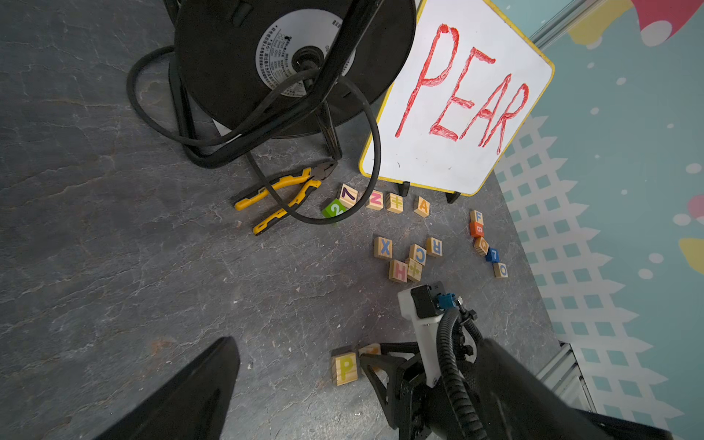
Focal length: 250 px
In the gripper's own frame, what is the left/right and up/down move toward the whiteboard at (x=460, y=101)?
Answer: right: 7.1 in / up: 2.3 in
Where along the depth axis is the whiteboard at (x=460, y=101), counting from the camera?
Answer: 16.5 in
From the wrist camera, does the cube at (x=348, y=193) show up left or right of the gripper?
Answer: left
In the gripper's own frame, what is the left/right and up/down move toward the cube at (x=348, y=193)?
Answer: left: 0.4 in / down: 2.7 in
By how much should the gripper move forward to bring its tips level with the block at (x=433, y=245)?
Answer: 13.3 in
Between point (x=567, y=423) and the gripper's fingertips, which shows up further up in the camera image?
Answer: the gripper's fingertips
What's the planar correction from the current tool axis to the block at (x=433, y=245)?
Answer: right: 6.0 in / down: 7.0 in
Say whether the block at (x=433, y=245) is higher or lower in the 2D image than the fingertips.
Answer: higher
